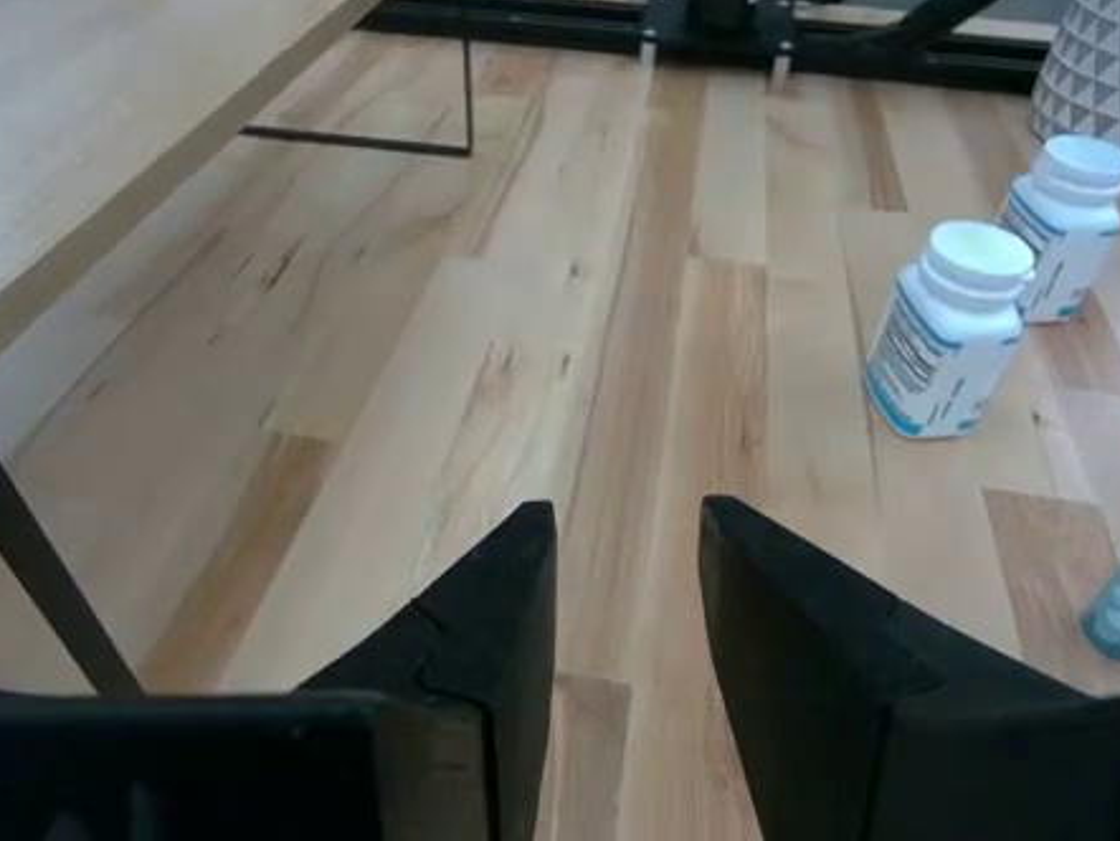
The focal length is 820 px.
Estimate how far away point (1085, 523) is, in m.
0.326
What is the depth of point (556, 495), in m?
0.330
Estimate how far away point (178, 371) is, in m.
0.380
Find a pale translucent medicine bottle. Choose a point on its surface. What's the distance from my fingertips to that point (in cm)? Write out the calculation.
Where the fingertips would meet: at (626, 538), depth ≈ 11.0 cm
Pale translucent medicine bottle: at (951, 325), depth ≈ 32.0 cm
Forward = object depth − fingertip depth = 32.0 − 11.0 = 21.0 cm
Right of the fingertips ≈ 14.7 cm
Down from the fingertips ≈ -4.6 cm
Distance = √(forward² + right² + down²) = √(21.0² + 14.7² + (-4.6)²) = 26.0 cm
